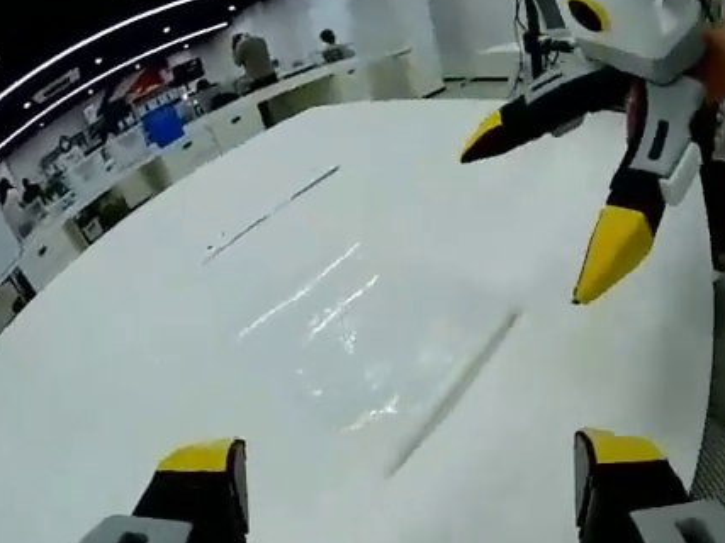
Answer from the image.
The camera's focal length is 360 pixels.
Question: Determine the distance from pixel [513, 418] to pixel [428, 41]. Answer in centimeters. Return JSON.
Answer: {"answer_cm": 481.4}

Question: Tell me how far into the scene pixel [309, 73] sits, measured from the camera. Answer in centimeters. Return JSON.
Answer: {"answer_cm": 281.0}

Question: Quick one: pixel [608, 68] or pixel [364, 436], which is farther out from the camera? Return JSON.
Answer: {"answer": "pixel [364, 436]"}

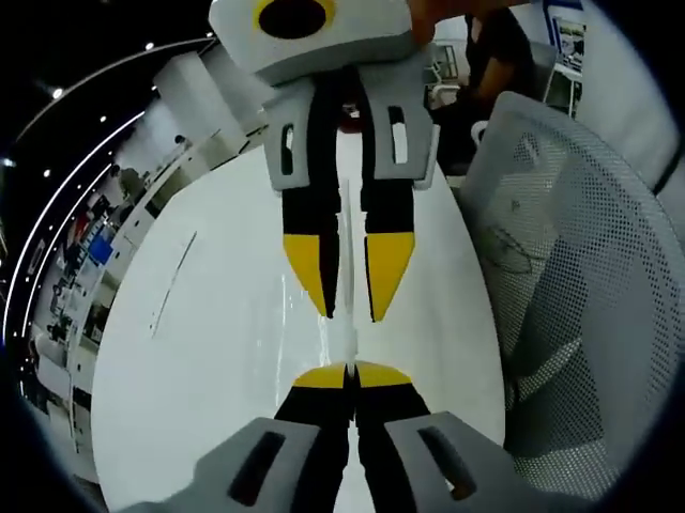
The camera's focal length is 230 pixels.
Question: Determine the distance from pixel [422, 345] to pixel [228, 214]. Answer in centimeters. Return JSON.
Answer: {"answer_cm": 50.3}

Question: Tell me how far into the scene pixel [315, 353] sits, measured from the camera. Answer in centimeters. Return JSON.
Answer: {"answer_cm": 22.4}

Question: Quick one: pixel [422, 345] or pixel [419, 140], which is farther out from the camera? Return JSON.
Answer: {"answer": "pixel [422, 345]"}

